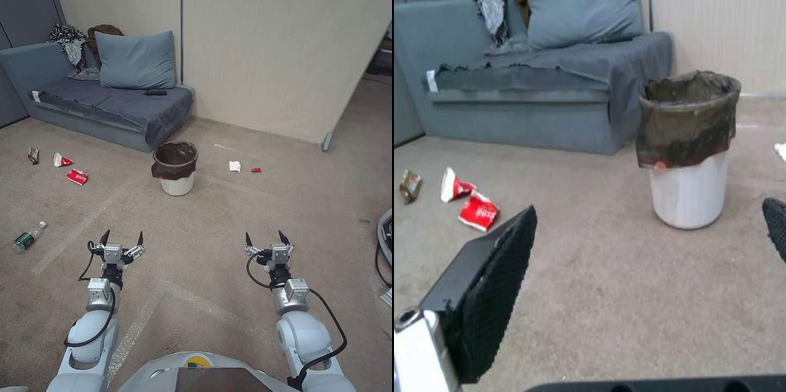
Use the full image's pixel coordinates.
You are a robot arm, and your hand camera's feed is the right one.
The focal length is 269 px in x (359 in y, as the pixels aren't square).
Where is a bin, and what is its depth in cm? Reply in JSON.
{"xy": [689, 187], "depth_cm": 63.7}
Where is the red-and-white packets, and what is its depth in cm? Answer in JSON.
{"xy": [478, 210], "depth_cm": 83.8}
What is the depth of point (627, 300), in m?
0.56
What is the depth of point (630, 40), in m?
1.36
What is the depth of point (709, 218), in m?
0.68
